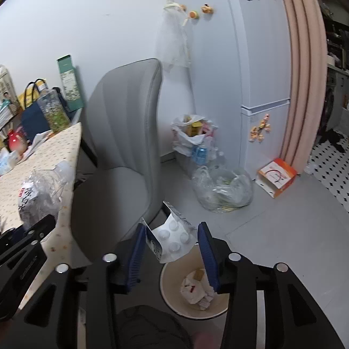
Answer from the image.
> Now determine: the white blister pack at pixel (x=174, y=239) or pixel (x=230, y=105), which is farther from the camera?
pixel (x=230, y=105)
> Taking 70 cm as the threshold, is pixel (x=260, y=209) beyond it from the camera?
yes
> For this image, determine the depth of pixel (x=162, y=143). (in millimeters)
1301 mm
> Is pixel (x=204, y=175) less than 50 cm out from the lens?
no
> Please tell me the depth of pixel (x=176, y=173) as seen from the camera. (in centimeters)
132.0 cm
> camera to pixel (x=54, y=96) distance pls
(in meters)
0.465 m
